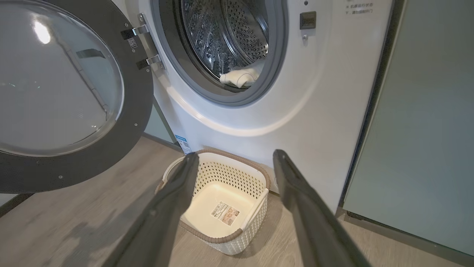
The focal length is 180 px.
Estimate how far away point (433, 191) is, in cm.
26.2
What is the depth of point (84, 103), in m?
0.393
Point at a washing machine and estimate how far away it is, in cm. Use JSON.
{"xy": [99, 55], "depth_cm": 37.5}
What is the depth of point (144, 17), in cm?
40.8
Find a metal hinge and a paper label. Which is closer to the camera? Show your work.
Metal hinge: pixel (129, 33), depth ≈ 39.9 cm
Paper label: pixel (224, 212), depth ≈ 53.5 cm
Depths: 39.9 < 53.5
Closer: metal hinge
